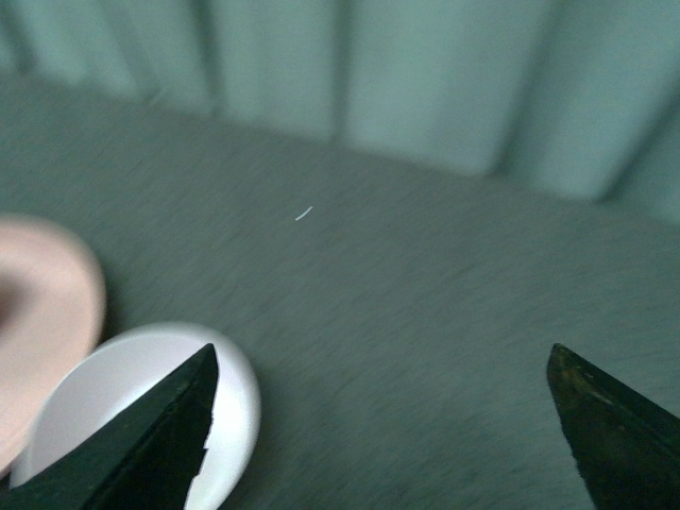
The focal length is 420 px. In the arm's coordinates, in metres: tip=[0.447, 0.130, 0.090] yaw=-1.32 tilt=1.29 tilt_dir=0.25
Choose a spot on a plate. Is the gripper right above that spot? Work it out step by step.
Plate: pixel (121, 371)
Where the gripper would land: below the image
Error right in the image ≈ -0.142 m
Error up in the image ≈ 0.078 m
Image right, in the arm's axes = (cos(yaw), sin(yaw)) = (cos(-1.32), sin(-1.32)) = (0.248, -0.969)
Image up, in the arm's axes = (-sin(yaw), cos(yaw)) = (0.969, 0.248)
Move = error right · image right + error up · image up = -0.142 · (0.248, -0.969) + 0.078 · (0.969, 0.248) = (0.040, 0.157) m
Target = tip + move = (0.447, 0.130) + (0.040, 0.157) = (0.487, 0.287) m
Distance to move = √(0.040² + 0.157²) = 0.162 m
Lined up (within 0.02 m)? 0.162 ≥ 0.02, so no
